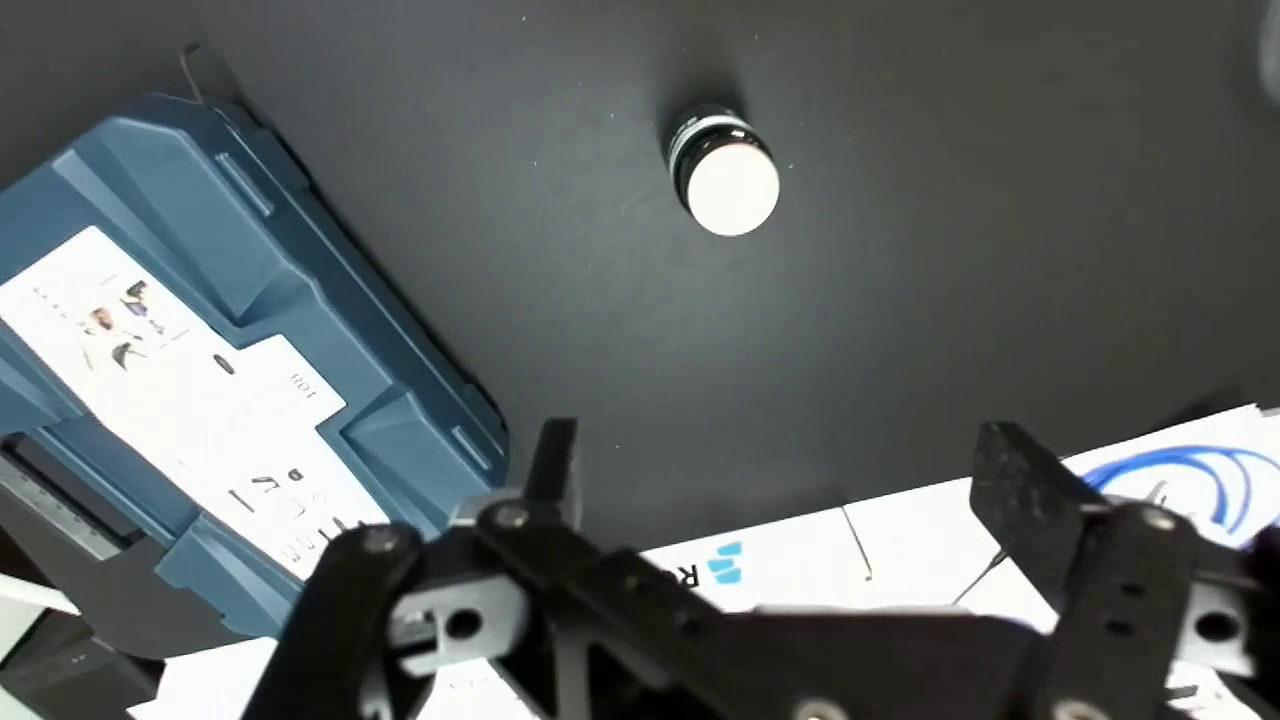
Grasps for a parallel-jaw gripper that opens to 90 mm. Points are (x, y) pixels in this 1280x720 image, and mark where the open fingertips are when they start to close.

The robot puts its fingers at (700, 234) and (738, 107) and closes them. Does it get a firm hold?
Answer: Yes

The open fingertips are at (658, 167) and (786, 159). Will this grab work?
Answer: Yes

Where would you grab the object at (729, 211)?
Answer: [[668, 209], [778, 135]]

